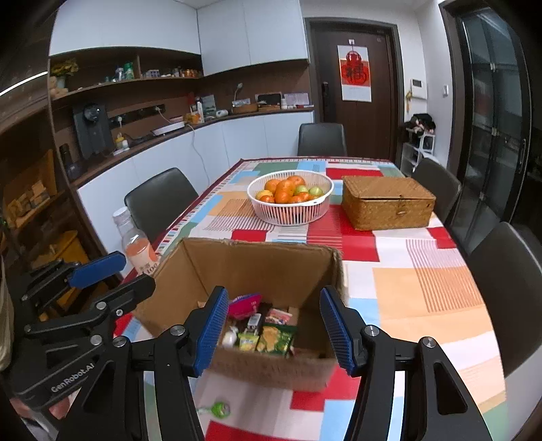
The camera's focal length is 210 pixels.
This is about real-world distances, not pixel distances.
The Euclidean distance from the spot at pixel x=221, y=101 to the spot at pixel x=440, y=320 measures 252 cm.
Seen from the camera, the spot at pixel x=245, y=378 lies at a depth of 23 cm.
The distance between the lens and the spot at pixel x=325, y=292 is 11 cm.
Between the spot at pixel x=349, y=196 and the spot at pixel x=221, y=101, the one that comes first in depth is the spot at pixel x=349, y=196.
